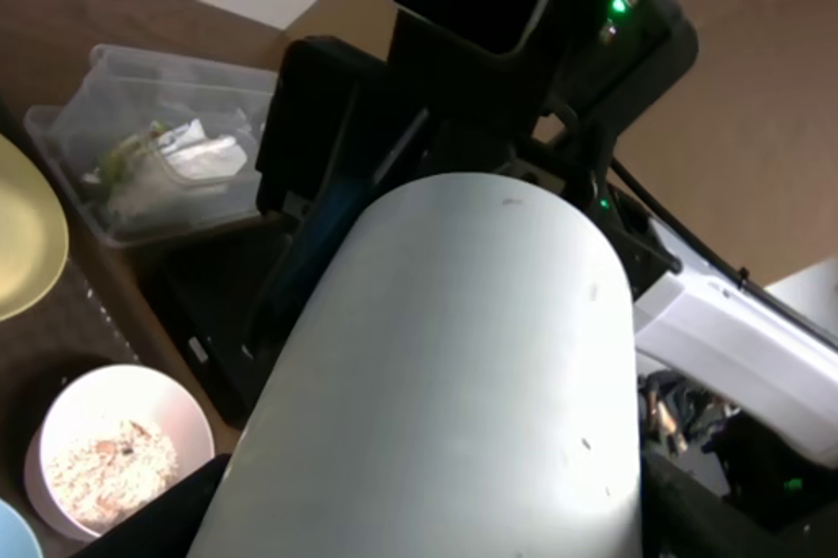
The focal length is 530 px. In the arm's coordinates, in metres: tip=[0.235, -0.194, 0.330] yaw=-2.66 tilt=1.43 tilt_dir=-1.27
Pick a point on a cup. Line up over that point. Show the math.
Cup: at (457, 377)
Where the gripper would land: (422, 483)
Gap right in the picture ≈ -0.021 m (measured parallel to the ground, though from here the point appears right of the landing spot)
Gap up in the picture ≈ -0.001 m
Picture right, in the arm's axes = (cos(yaw), sin(yaw)) = (cos(-2.66), sin(-2.66)) = (-0.886, -0.463)
Picture up, in the arm's axes = (-sin(yaw), cos(yaw)) = (0.463, -0.886)
Move = gap right × picture right + gap up × picture up = -0.021 × (-0.886, -0.463) + (-0.001) × (0.463, -0.886) = (0.018, 0.011) m
New position = tip + move = (0.235, -0.194) + (0.018, 0.011) = (0.253, -0.183) m
Distance to move = √(0.018² + 0.011²) = 0.021 m
Already lined up (within 0.02 m)? 0.021 ≥ 0.02, so no
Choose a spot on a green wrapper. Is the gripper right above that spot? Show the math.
Green wrapper: at (130, 156)
Where the gripper would land: (422, 483)
Gap right in the picture ≈ -0.067 m
Gap up in the picture ≈ 0.356 m
Picture right, in the arm's axes = (cos(yaw), sin(yaw)) = (cos(-2.66), sin(-2.66)) = (-0.886, -0.463)
Picture up, in the arm's axes = (-sin(yaw), cos(yaw)) = (0.463, -0.886)
Move = gap right × picture right + gap up × picture up = -0.067 × (-0.886, -0.463) + 0.356 × (0.463, -0.886) = (0.224, -0.284) m
New position = tip + move = (0.235, -0.194) + (0.224, -0.284) = (0.459, -0.478) m
Distance to move = √(0.224² + (-0.284)²) = 0.362 m
Lined up (within 0.02 m)? 0.362 ≥ 0.02, so no
